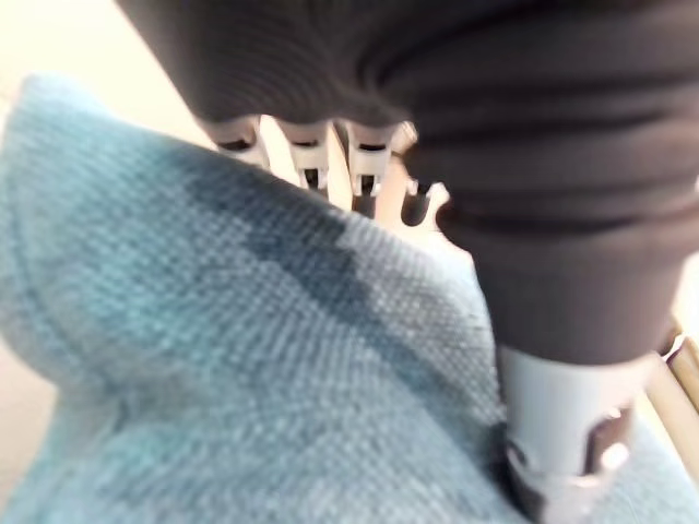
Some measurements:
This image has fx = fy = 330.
Assess if the surface at (x=94, y=165) is at a larger distance from the camera than the surface at (x=300, y=154).
A) Yes
B) No
-> B
Distance from camera: which is greater, the surface at (x=39, y=106) or the surface at (x=564, y=166)?
A) the surface at (x=564, y=166)
B) the surface at (x=39, y=106)
-> B
how far away is the surface at (x=55, y=107) from the camera in this shot
A) 98mm
B) 195mm
-> A
Give me the depth of the surface at (x=251, y=173).
A) 67mm
B) 105mm
-> B
